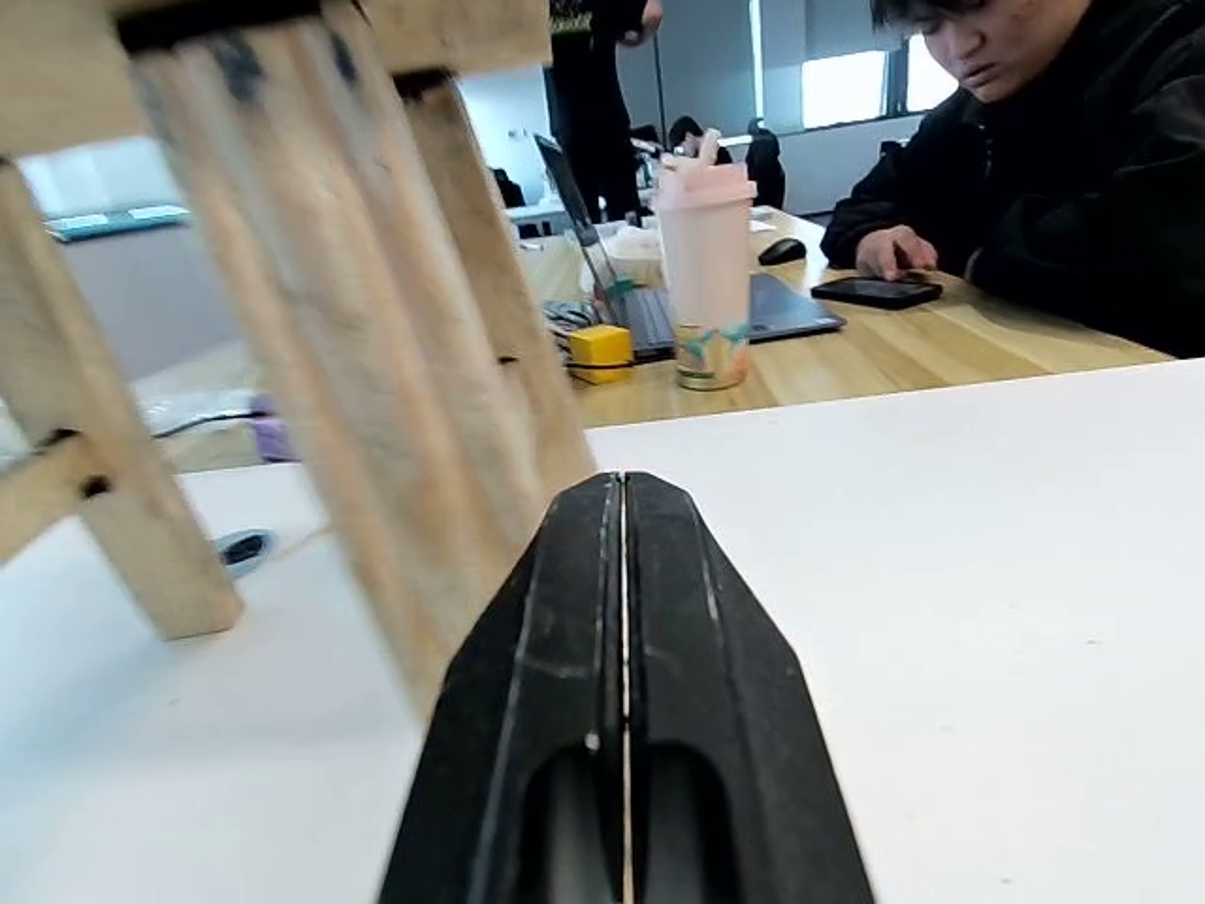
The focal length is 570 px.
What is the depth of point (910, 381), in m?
0.483
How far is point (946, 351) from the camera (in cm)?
53.3
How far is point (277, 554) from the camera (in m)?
0.352
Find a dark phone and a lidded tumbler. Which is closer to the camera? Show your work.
Dark phone: pixel (882, 289), depth ≈ 73.0 cm
Lidded tumbler: pixel (708, 270), depth ≈ 47.0 cm
Compare the depths: 47.0 < 73.0
Closer: lidded tumbler
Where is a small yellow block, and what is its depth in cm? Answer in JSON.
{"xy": [603, 349], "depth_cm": 57.8}
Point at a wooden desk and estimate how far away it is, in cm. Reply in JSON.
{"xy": [998, 349], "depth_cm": 51.4}
